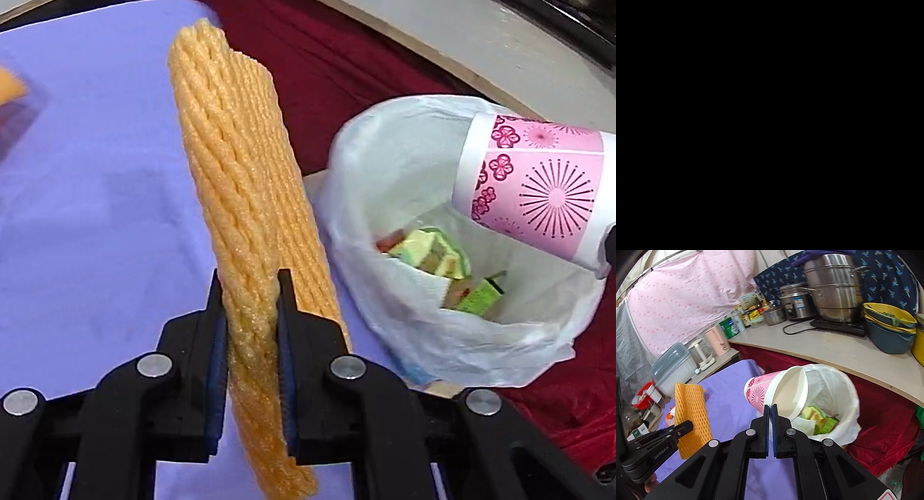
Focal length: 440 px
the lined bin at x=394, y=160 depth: 42.9 cm.
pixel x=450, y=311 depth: 26.8 cm.
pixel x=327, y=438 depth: 7.1 cm.
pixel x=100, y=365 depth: 25.1 cm.
